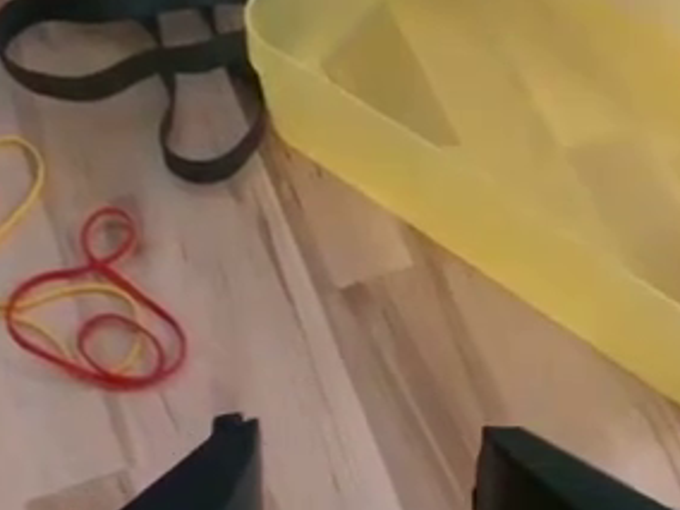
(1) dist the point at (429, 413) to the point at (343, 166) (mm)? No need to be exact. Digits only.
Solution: 111
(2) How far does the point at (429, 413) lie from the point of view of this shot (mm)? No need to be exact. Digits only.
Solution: 308
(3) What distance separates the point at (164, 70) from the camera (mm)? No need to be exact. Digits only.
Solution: 368
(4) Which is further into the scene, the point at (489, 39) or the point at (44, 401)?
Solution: point at (489, 39)
